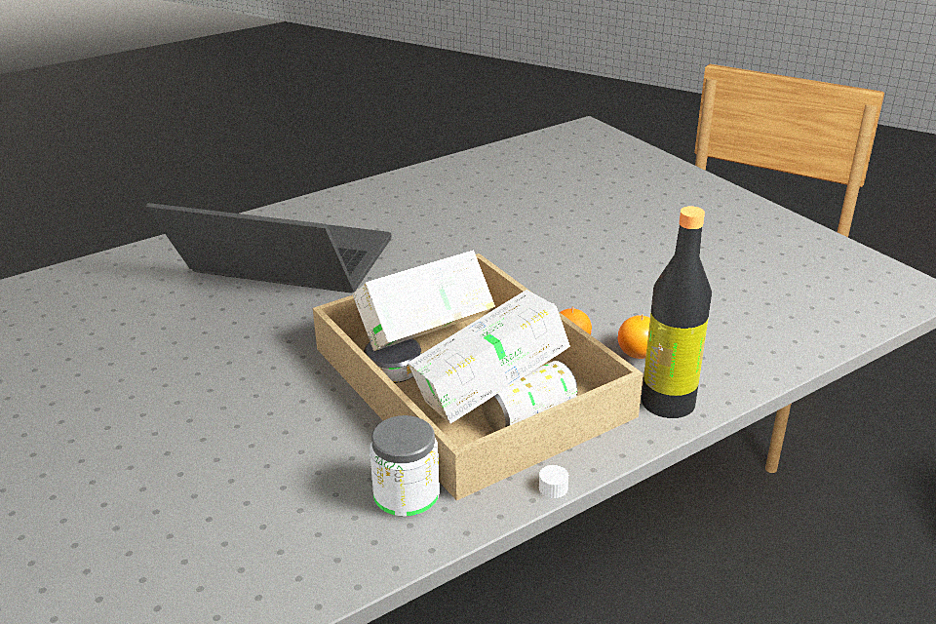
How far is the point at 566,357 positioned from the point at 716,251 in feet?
1.510

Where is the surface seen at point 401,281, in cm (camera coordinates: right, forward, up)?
(-9.6, 141.6, 4.4)

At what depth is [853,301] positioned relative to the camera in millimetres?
1616

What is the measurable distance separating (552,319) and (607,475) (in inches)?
8.49

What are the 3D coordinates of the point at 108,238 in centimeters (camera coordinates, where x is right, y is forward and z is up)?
(-127.6, 349.1, 26.1)

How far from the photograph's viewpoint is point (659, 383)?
1341 millimetres

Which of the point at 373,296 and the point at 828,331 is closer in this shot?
the point at 373,296

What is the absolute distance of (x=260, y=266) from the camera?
5.393 ft

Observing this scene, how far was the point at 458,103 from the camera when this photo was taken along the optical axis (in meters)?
4.574

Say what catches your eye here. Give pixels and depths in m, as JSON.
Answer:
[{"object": "bottle", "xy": [678, 325], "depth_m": 1.282}, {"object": "laptop", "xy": [271, 247], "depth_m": 1.575}]

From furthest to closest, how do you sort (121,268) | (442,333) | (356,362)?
(121,268) → (442,333) → (356,362)

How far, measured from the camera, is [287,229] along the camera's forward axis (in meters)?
1.514

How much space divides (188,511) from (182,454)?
0.366ft

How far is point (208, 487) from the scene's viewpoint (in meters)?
1.255

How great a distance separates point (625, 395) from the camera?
4.356 feet

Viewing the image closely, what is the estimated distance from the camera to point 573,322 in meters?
1.479

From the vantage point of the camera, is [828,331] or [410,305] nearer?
[410,305]

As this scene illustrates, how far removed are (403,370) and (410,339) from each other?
6.3cm
